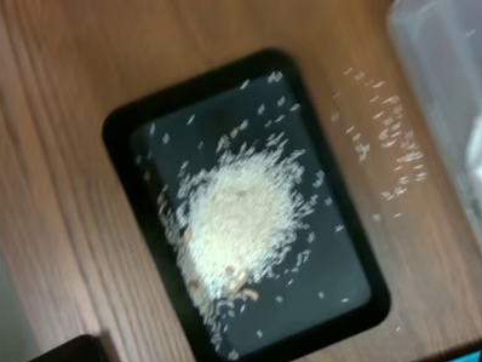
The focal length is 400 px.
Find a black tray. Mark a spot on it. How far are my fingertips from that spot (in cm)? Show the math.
Where the fingertips would meet: at (289, 359), depth ≈ 9.5 cm
Black tray: at (311, 310), depth ≈ 39.2 cm
Forward = object depth - fingertip depth = 39.2 - 9.5 = 29.7 cm
Right of the fingertips ≈ 1.9 cm
Down from the fingertips ≈ 5.7 cm
Straight-line distance = √(forward² + right² + down²) = √(29.7² + 1.9² + 5.7²) = 30.3 cm
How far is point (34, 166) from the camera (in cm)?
38.3
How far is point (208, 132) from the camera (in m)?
0.385
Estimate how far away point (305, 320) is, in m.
0.393
